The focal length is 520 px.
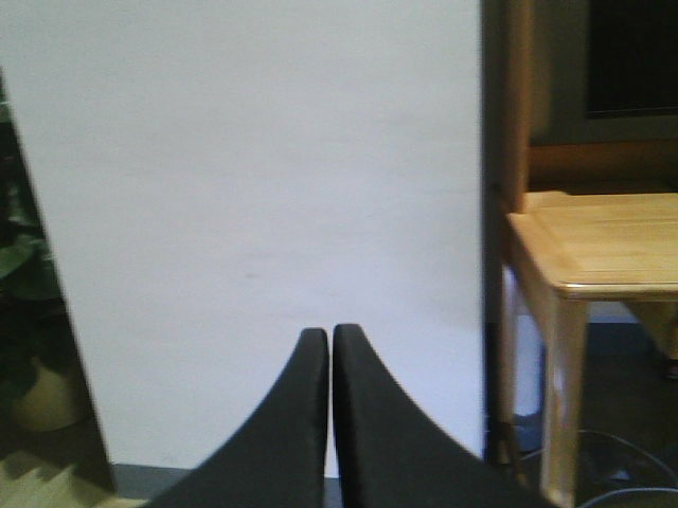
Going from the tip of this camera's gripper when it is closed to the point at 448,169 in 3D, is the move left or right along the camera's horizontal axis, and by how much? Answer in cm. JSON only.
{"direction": "right", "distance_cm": 18.4}

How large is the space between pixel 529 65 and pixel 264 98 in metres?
0.454

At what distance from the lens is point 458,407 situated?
115.5 centimetres

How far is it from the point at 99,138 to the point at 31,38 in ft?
0.596

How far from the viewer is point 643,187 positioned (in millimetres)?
1080

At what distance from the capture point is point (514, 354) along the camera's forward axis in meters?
1.316

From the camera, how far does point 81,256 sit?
0.925 meters

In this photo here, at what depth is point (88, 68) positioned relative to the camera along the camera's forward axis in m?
0.838

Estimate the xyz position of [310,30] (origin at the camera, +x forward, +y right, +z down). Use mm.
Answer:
(788, -27, -302)

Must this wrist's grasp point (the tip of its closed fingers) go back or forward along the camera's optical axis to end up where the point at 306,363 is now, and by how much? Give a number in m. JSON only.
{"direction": "back", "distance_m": 0.026}

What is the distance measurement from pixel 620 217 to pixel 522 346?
20.94 inches

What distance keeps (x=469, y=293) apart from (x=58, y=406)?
966mm

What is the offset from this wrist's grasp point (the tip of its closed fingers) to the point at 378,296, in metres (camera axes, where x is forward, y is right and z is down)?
(0.760, 0.084, 0.079)

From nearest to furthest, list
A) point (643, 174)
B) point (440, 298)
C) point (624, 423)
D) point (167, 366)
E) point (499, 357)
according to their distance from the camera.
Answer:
point (167, 366) → point (440, 298) → point (643, 174) → point (499, 357) → point (624, 423)

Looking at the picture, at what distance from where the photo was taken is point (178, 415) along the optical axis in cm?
99.4

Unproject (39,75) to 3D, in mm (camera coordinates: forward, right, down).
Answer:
(850, -463, -251)

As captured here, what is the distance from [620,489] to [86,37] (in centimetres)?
152.6

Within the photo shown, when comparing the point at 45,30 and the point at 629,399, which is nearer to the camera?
the point at 45,30

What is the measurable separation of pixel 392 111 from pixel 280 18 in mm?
217

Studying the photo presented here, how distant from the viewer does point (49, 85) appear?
852 millimetres

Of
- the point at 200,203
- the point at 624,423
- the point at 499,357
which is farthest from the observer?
the point at 624,423

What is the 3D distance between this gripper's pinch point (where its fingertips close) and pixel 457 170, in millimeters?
724

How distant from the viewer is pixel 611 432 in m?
1.495

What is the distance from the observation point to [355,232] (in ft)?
2.837

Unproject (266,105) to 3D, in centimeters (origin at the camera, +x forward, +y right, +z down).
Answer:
(82.4, -9.7, -19.9)

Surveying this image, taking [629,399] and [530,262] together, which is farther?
[629,399]

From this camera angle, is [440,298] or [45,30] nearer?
[45,30]
